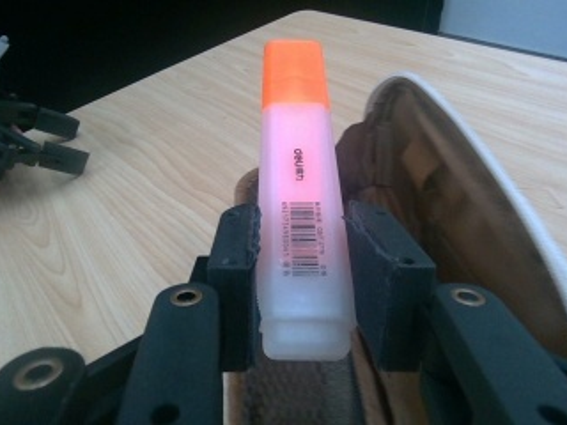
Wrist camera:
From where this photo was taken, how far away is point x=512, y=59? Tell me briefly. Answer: About 42.6 centimeters.
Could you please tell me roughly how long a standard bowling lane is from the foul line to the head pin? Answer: A standard bowling lane is about 18 metres (60 feet) long from the foul line to the head pin.
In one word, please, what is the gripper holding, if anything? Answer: Highlighter
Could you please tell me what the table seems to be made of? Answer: Light wood or wood laminate
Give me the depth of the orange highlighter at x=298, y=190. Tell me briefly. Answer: Looks like 9.9 centimeters.
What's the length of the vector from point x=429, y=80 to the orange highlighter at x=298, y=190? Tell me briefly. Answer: About 37.6 centimeters, straight-line.
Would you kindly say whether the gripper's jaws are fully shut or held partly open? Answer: Partly open
